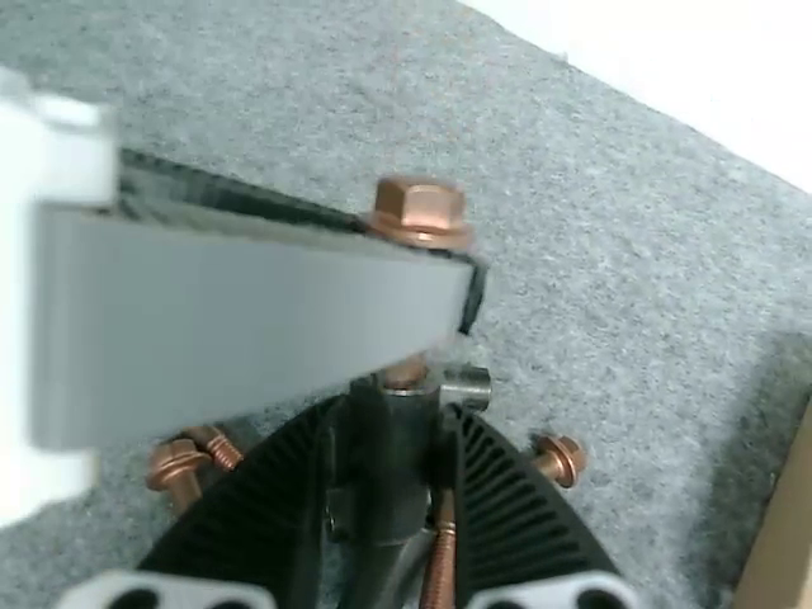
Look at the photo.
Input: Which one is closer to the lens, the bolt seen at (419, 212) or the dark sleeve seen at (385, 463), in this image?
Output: The bolt, it seems.
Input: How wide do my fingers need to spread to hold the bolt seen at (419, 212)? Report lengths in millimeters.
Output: Around 15 mm, I'd say.
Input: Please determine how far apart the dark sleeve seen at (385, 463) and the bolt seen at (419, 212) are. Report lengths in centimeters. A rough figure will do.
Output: About 5 cm.
